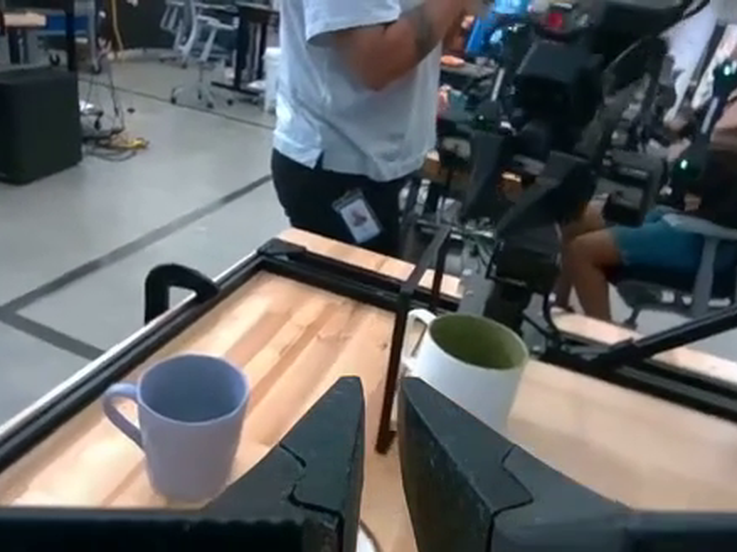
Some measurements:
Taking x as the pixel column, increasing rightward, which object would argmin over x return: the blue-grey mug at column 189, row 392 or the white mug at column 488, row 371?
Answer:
the blue-grey mug
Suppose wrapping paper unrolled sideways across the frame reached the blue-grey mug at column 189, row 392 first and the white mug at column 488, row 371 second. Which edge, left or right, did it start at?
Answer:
left
